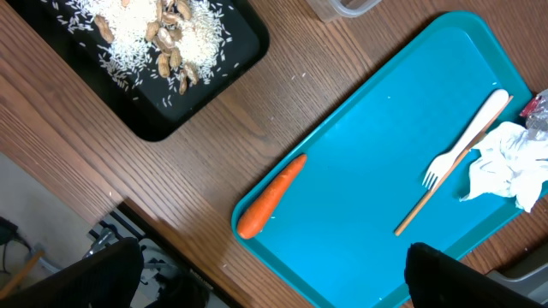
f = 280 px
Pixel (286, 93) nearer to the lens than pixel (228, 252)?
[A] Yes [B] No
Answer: [A]
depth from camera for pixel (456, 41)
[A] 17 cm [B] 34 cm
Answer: [B]
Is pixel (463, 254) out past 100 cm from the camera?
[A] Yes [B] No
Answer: [B]
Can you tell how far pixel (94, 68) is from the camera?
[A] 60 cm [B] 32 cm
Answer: [B]
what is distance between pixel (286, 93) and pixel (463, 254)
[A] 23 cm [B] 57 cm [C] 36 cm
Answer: [C]
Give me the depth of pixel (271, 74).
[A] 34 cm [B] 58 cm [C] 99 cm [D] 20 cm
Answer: [A]
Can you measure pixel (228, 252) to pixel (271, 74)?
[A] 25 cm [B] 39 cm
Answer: [A]
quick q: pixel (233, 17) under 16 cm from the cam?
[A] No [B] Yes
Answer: [A]
